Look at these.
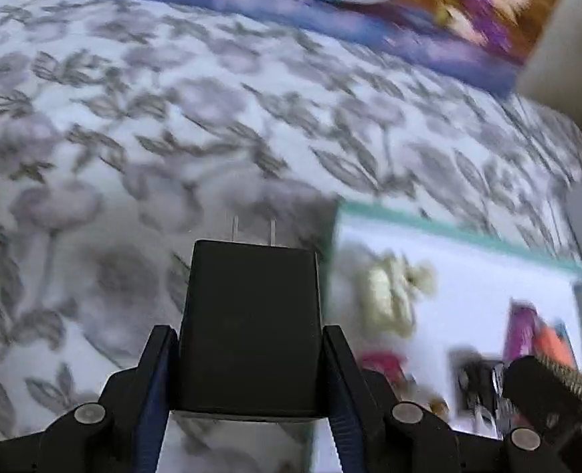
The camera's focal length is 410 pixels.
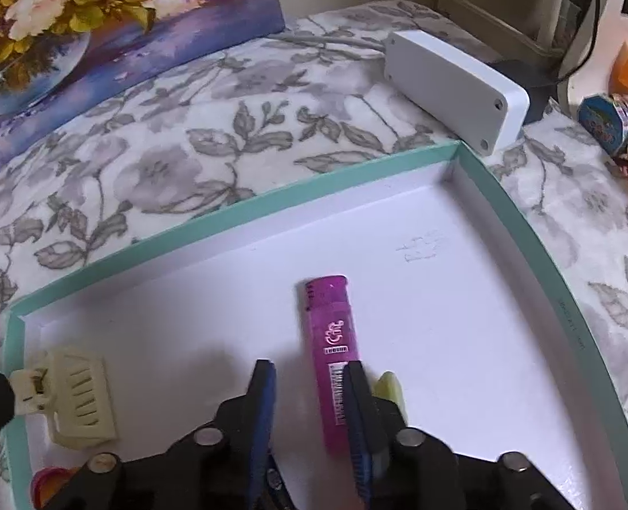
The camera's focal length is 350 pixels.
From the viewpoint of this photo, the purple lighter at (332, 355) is 6 inches away.
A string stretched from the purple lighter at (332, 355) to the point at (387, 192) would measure 4 inches.
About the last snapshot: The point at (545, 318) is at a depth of 6 inches.
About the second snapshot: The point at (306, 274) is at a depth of 7 inches.
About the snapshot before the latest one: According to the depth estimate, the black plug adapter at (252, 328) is 4 inches from the camera.
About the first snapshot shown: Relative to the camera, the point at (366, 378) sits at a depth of 4 inches.
